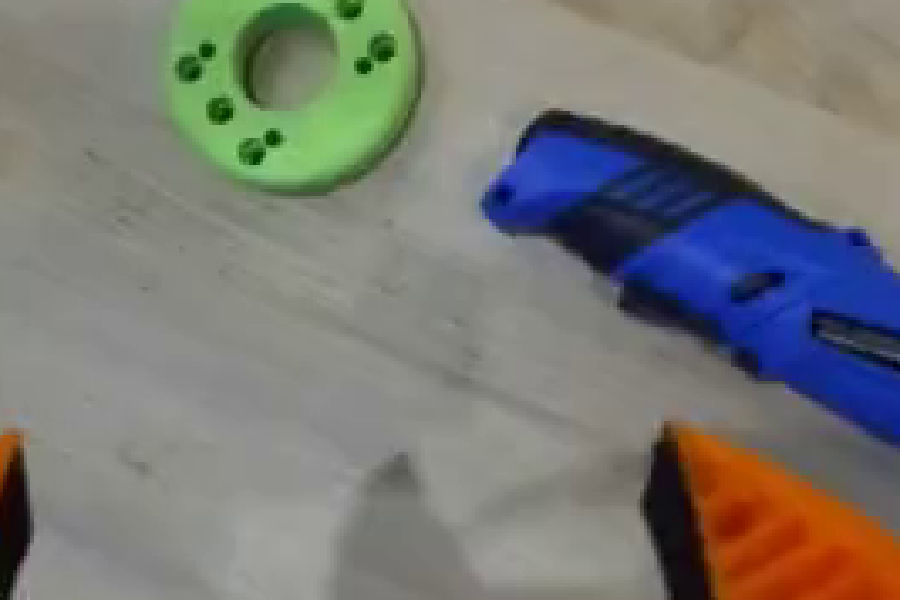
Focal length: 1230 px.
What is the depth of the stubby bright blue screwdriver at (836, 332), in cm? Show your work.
Physical size ≈ 4.8 cm
Edge pixels: (806, 393), (877, 251)
Apparent size = √((877 − 806)² + (393 − 251)²) = 159 px
Distance from the camera = focal length × physical size / apparent size = 1230 × 4.8 / 159 = 37.1 cm
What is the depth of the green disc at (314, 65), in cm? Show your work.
Physical size ≈ 9.0 cm
Edge pixels: (166, 65), (419, 65)
Apparent size = 419 − 166 = 253 px
Distance from the camera = focal length × physical size / apparent size = 1230 × 9.0 / 253 = 43.8 cm
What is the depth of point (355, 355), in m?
0.441
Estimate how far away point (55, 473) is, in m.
0.461
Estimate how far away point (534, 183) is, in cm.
39.7
